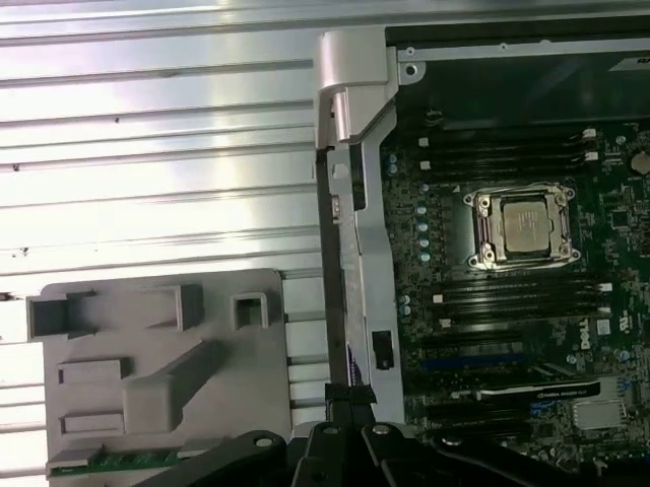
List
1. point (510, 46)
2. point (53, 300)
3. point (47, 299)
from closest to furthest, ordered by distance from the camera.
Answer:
point (510, 46) < point (47, 299) < point (53, 300)

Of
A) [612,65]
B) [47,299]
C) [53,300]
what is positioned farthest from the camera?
[53,300]

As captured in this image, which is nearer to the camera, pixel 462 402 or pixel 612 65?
pixel 612 65

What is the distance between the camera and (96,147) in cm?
37.2

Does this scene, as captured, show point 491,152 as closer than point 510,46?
No

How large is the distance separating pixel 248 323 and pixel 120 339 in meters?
0.116

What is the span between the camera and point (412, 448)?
0.343 ft

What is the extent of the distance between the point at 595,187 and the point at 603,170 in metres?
0.017

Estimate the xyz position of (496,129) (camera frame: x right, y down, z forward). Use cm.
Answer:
(15.5, -10.8, 36.0)

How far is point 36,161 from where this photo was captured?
0.371m

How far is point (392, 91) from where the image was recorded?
0.211 m

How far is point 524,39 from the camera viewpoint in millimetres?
212

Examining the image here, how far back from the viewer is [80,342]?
14.04 inches

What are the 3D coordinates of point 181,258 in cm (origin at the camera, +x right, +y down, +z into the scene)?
(-13.0, 0.8, 36.9)

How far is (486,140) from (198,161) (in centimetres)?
26.4

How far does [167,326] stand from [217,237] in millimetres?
90

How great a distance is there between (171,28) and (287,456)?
0.400 m

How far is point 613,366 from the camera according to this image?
35.7 cm

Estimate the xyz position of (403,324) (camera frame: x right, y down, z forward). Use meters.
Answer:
(0.071, 0.066, 0.354)

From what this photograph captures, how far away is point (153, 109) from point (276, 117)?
115 mm

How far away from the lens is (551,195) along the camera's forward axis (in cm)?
35.5

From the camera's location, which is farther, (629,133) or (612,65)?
(629,133)

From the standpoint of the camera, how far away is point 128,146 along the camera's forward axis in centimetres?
37.3
